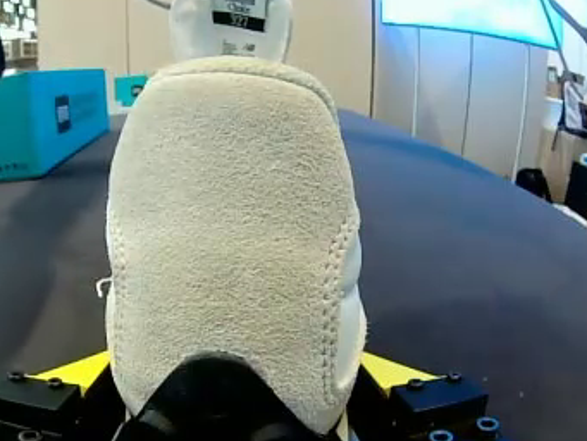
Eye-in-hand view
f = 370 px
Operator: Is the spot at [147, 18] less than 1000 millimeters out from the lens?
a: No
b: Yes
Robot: a
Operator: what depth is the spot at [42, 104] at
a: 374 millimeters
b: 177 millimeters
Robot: a
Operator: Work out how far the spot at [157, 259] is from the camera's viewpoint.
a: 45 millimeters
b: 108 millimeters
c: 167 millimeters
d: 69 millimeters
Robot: d
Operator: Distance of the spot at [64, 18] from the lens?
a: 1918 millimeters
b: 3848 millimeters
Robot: a
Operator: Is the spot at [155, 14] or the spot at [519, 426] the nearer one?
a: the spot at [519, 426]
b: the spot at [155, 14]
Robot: a
